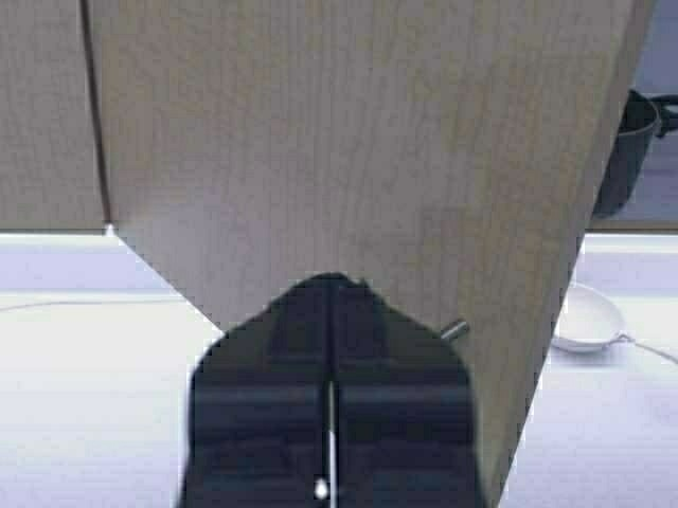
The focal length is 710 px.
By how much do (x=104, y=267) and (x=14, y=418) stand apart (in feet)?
0.934

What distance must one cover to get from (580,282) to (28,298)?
35.69 inches

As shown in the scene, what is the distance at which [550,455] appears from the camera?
35.97 inches

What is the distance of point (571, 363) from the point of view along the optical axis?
107.5cm

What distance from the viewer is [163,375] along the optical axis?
38.89 inches

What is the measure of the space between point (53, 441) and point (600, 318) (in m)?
0.837

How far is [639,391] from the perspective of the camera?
103.3 cm

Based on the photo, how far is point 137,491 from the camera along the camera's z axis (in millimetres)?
822

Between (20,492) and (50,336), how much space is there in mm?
290

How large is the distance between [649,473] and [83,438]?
0.721m

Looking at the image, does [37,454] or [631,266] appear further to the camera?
[631,266]

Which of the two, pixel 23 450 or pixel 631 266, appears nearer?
pixel 23 450

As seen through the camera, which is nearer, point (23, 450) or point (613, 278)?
point (23, 450)

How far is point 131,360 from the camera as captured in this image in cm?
100.8

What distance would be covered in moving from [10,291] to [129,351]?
25.1cm

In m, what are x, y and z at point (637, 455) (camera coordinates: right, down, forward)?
(0.383, 0.239, 0.926)

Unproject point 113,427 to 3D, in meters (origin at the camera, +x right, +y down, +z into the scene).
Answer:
(-0.297, 0.196, 0.901)

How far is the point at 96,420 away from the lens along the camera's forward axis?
0.908 m

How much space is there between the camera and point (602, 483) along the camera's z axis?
881 mm

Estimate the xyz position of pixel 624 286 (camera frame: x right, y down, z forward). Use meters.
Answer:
(0.484, 0.020, 1.220)

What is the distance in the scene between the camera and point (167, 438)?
0.892 meters
